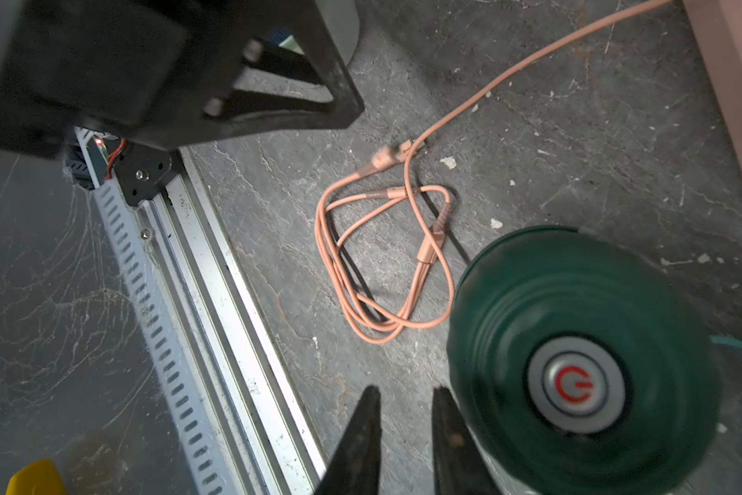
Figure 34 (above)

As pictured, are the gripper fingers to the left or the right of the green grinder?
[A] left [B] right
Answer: [A] left
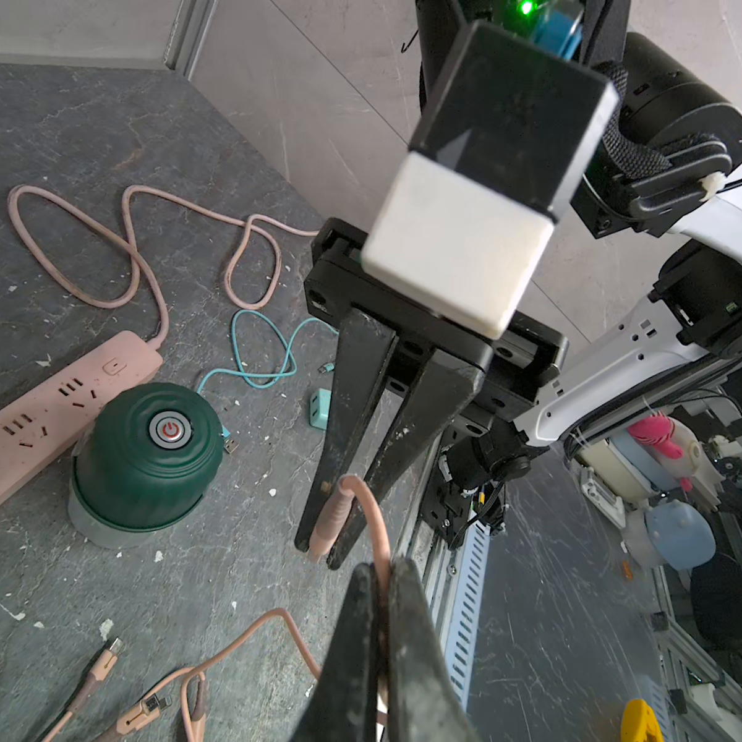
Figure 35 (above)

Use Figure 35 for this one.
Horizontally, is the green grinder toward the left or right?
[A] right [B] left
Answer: [B] left
